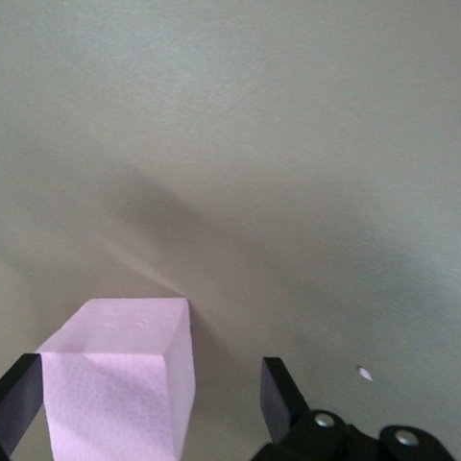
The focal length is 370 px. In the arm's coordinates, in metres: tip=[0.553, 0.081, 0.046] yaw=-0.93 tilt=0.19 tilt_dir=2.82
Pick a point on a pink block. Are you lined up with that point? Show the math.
Pink block: pixel (118, 365)
Where the gripper would land: (152, 375)
Gap right in the picture ≈ -0.011 m
Gap up in the picture ≈ 0.012 m
Picture right, in the arm's axes = (cos(yaw), sin(yaw)) = (cos(-0.93), sin(-0.93)) = (0.598, -0.802)
Picture up, in the arm's axes = (-sin(yaw), cos(yaw)) = (0.802, 0.598)
Move = gap right × picture right + gap up × picture up = -0.011 × (0.598, -0.802) + 0.012 × (0.802, 0.598) = (0.003, 0.016) m
New position = tip + move = (0.553, 0.081) + (0.003, 0.016) = (0.556, 0.097) m
Distance to move = √(0.003² + 0.016²) = 0.016 m
Lined up (within 0.02 m)? 0.016 < 0.02, so yes
